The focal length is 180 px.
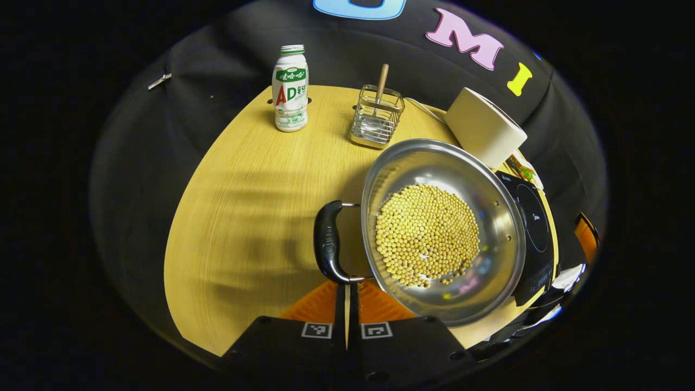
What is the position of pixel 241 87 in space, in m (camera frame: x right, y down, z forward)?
(-0.387, -0.446, 0.396)

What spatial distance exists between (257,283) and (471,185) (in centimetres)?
36.0

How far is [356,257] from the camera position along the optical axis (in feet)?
0.654

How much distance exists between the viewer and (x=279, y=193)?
22.5 cm

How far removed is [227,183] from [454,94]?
838mm

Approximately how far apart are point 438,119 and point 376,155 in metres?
0.332

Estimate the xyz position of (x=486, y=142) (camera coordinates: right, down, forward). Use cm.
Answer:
(30.9, -14.7, 28.9)

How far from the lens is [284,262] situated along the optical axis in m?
0.179

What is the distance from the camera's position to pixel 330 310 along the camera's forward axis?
8.6 cm

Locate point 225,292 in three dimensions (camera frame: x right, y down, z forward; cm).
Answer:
(-15.1, 12.7, 13.9)

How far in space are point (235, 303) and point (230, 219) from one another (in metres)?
0.125

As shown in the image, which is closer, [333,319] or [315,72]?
[333,319]

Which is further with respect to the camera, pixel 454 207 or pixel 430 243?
pixel 454 207

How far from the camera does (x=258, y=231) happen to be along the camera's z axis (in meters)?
0.191

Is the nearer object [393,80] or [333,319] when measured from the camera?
[333,319]

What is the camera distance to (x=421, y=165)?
0.830 feet

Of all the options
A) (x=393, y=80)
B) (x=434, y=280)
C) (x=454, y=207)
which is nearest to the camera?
(x=434, y=280)

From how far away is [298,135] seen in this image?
0.952 feet

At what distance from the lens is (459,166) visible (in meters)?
0.248

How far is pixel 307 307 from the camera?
0.088 metres

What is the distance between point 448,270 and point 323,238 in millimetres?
190

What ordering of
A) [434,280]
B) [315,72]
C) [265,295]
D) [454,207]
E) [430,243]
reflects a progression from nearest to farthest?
[265,295] < [434,280] < [430,243] < [454,207] < [315,72]

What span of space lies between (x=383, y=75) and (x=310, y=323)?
0.392 m
